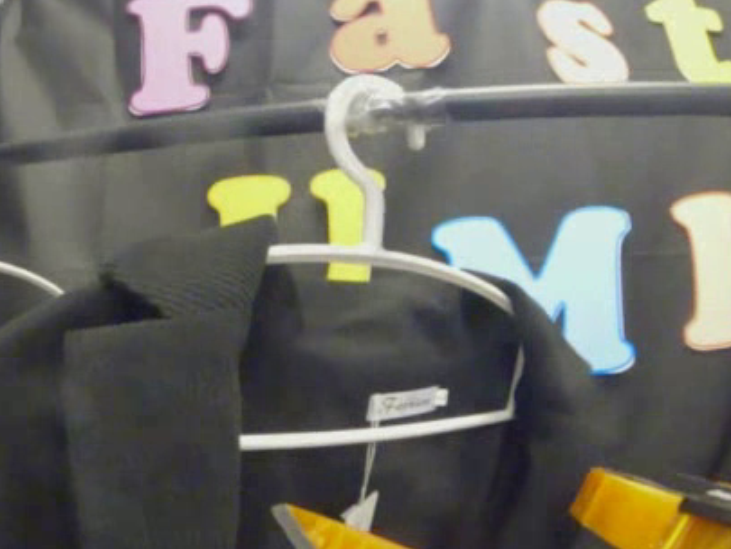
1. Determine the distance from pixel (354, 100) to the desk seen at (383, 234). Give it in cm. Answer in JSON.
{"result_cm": null}
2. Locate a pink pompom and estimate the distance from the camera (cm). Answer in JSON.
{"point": null, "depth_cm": null}
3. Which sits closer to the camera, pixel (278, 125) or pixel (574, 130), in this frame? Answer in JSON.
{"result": "pixel (278, 125)"}
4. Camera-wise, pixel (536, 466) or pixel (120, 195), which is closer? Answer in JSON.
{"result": "pixel (536, 466)"}
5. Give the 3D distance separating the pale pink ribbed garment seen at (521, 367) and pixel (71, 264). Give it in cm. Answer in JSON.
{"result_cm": null}
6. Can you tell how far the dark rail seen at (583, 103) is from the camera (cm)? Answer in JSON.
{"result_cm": 27.2}
